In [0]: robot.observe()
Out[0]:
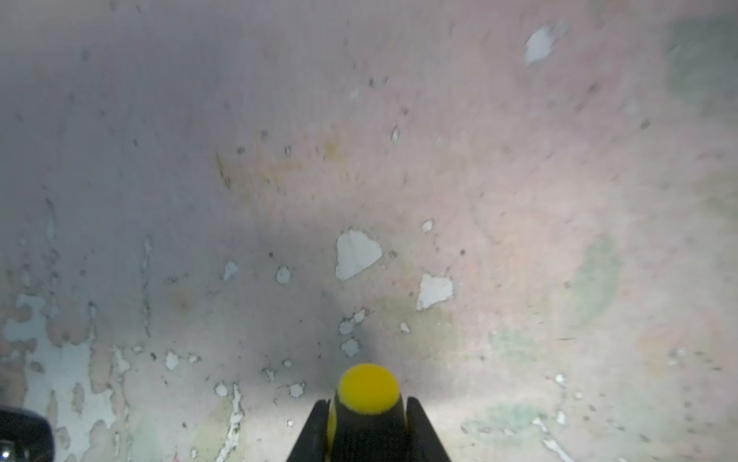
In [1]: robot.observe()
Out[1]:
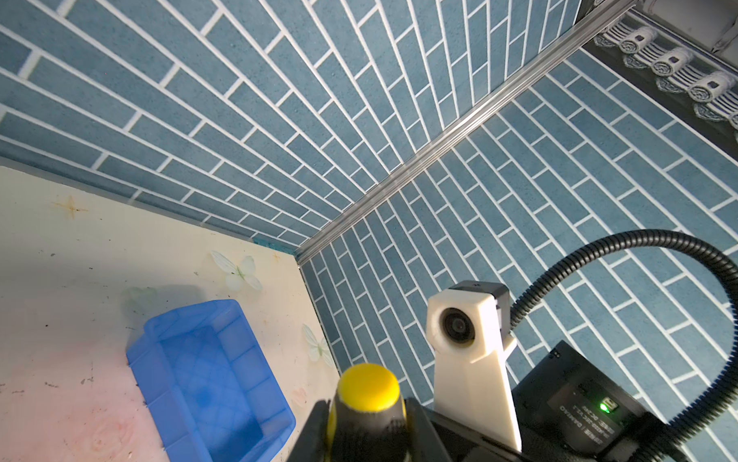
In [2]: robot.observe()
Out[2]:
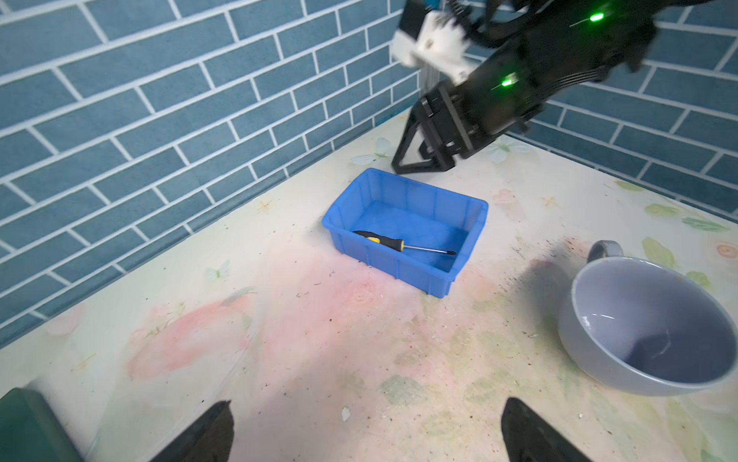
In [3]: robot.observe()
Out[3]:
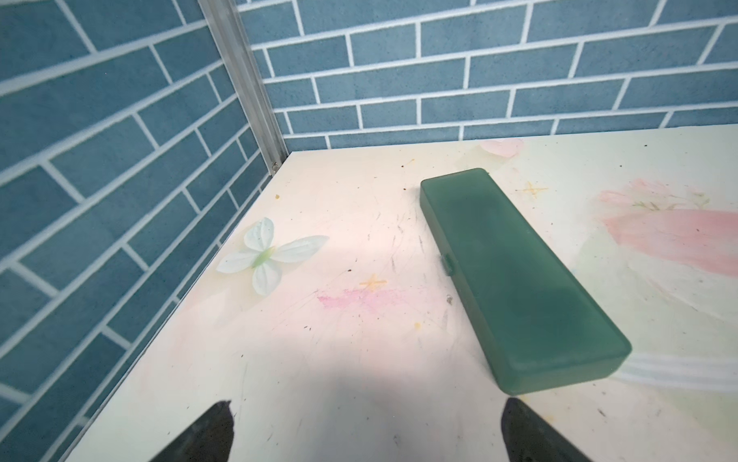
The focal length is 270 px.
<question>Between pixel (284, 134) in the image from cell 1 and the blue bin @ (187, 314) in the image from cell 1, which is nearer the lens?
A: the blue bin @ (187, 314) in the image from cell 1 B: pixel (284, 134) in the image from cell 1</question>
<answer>A</answer>
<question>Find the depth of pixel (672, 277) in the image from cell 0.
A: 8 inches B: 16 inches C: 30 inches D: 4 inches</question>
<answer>D</answer>
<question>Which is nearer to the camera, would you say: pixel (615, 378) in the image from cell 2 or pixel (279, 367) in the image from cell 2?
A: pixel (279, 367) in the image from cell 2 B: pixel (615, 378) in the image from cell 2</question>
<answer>B</answer>
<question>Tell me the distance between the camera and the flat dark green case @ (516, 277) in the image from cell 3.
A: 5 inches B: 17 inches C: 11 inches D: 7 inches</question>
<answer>D</answer>
